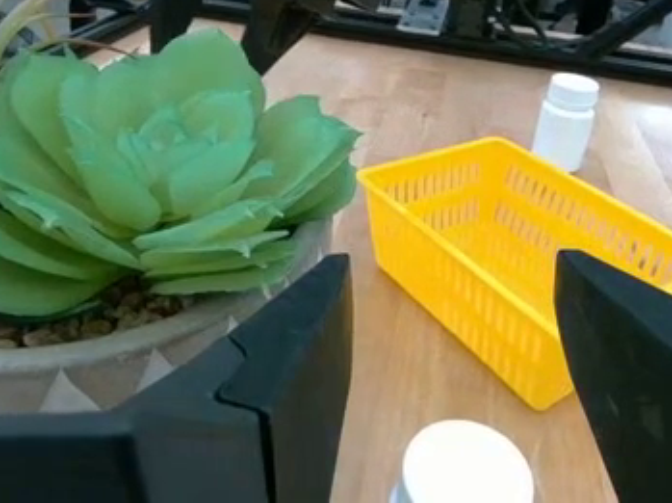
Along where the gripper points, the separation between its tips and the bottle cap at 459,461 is 2.6 cm.
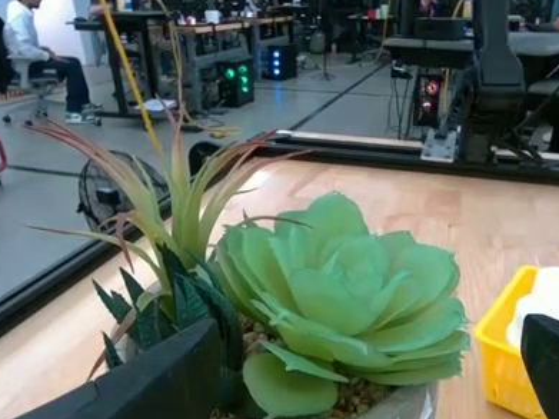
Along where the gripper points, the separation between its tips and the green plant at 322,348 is 2.4 cm.
